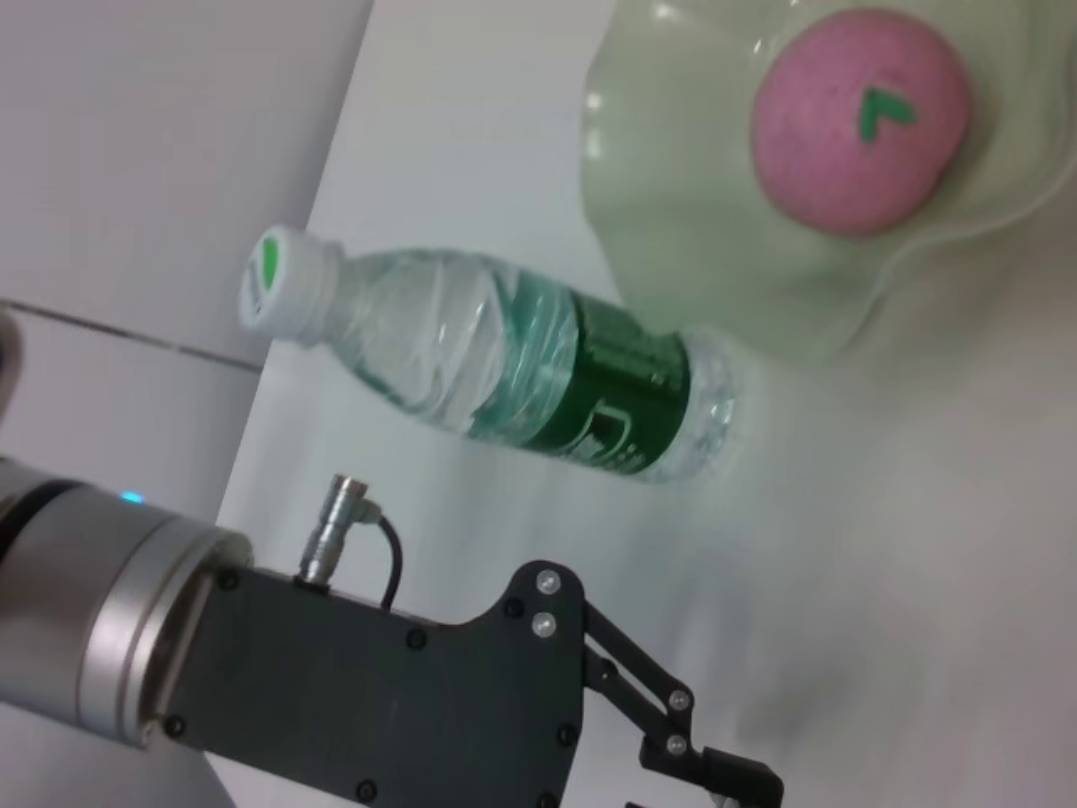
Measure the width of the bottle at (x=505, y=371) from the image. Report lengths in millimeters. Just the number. 57
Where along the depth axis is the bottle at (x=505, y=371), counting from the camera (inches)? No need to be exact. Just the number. 13
